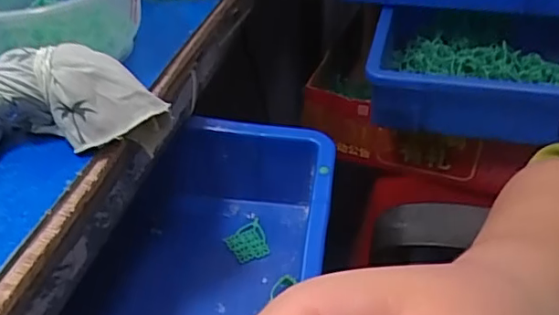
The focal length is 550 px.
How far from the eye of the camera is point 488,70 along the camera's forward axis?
2.069 feet

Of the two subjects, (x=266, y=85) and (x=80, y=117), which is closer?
(x=80, y=117)

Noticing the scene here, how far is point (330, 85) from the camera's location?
2.674ft

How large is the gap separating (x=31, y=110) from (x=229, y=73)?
734 millimetres

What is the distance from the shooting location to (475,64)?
0.63m

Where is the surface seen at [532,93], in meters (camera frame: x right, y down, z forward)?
(0.233, -0.058, 0.523)

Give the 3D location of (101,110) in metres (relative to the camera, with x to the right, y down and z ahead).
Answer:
(-0.095, -0.025, 0.288)

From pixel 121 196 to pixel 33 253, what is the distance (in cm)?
8.3

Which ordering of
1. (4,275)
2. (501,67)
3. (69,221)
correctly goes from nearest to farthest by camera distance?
(4,275), (69,221), (501,67)

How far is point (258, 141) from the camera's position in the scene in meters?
0.42

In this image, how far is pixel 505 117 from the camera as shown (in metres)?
0.56

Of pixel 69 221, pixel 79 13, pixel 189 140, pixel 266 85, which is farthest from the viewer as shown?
pixel 266 85

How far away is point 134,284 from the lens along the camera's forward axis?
1.304ft

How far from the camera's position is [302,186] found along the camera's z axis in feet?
1.44

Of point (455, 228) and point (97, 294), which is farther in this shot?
point (455, 228)

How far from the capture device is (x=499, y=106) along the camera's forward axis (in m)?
0.55

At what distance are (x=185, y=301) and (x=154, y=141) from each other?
130mm

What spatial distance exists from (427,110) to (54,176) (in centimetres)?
40.4

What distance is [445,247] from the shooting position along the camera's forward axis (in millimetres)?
428

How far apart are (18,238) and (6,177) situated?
0.159 ft

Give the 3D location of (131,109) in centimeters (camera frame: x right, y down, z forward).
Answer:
(-8.1, -2.6, 29.6)

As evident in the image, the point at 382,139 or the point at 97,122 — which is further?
the point at 382,139

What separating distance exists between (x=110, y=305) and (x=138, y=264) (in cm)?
4.1
